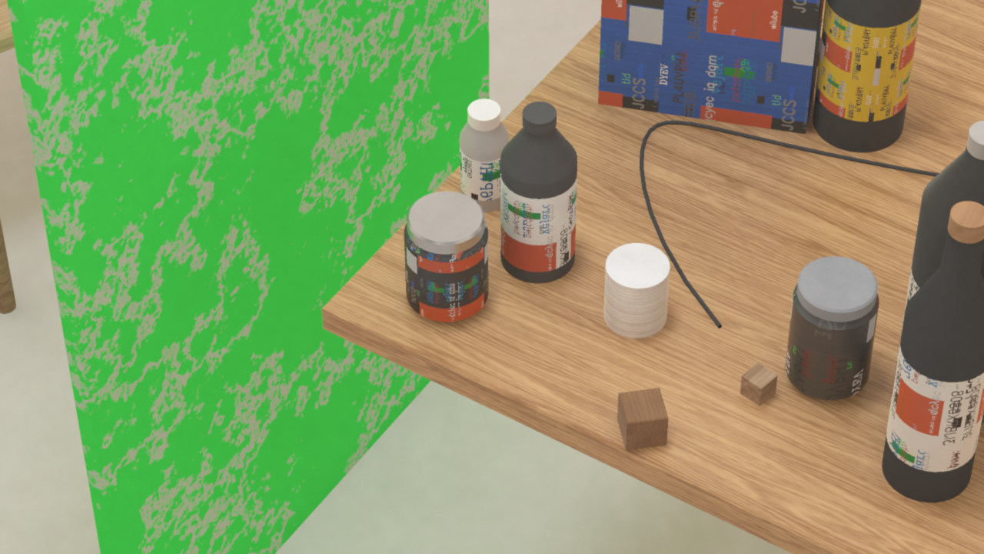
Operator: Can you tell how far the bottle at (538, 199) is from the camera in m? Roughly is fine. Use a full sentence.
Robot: In camera coordinates, the bottle at (538, 199) has a depth of 2.4 meters.
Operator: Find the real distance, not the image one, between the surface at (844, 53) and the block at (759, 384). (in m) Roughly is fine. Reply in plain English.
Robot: Straight-line distance, the surface at (844, 53) to the block at (759, 384): 0.4 meters.
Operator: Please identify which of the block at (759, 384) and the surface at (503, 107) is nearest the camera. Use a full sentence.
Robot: Of the surface at (503, 107) and the block at (759, 384), the one nearer the lens is the block at (759, 384).
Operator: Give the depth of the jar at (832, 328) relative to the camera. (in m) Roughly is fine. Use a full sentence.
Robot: From the viewpoint of this photo, the jar at (832, 328) is 2.3 meters away.
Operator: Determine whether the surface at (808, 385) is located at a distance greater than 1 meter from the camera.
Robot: yes
